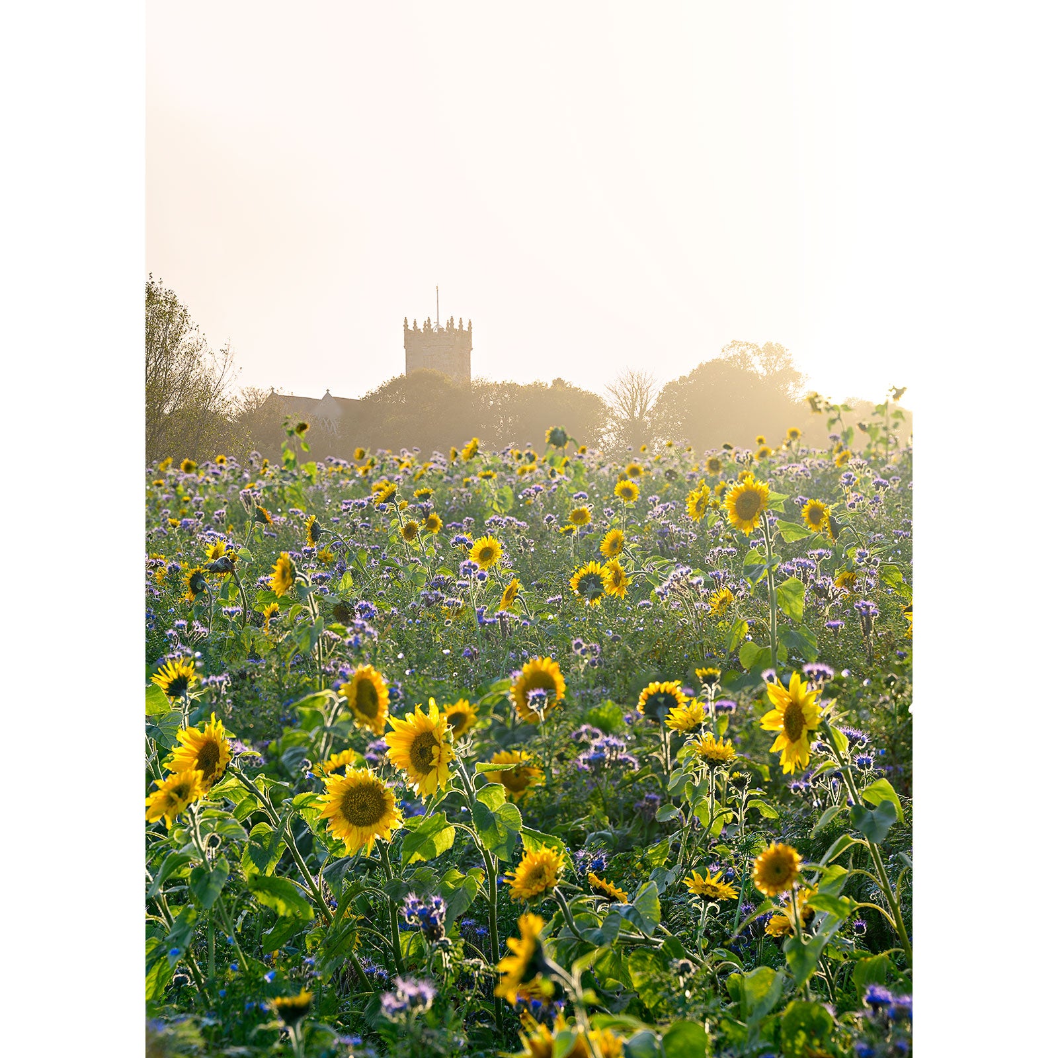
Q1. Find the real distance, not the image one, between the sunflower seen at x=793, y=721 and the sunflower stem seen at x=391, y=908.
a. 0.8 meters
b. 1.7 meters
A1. a.

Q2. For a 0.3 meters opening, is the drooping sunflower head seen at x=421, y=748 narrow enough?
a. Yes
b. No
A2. a.

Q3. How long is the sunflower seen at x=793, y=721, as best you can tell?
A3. 0.2 meters.

